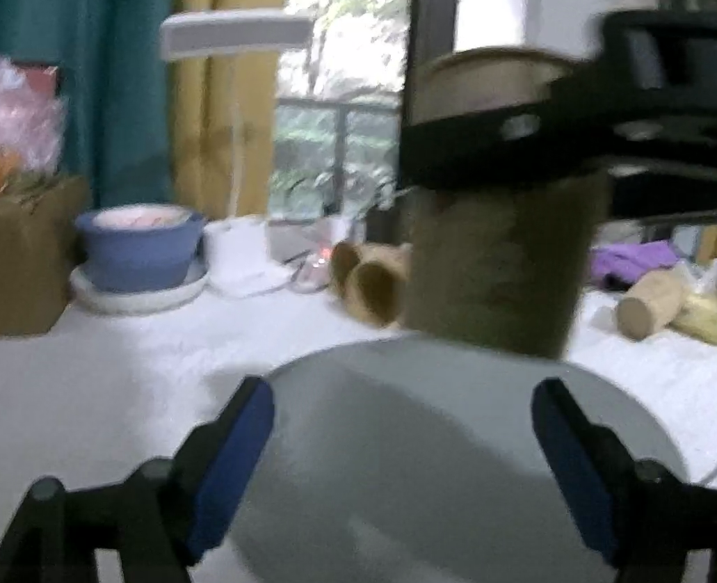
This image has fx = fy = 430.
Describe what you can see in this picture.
A black gripper holds a brown cup over a round grey surface on a white table, with a blue pot, a white lamp, curtains and a window in the background.

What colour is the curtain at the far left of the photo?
The curtain at the far left is teal.

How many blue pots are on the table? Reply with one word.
One

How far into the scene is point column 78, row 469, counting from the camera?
approximately 19.4 centimeters

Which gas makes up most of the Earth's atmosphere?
Nitrogen gas

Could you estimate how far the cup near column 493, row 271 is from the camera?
approximately 10.1 centimeters

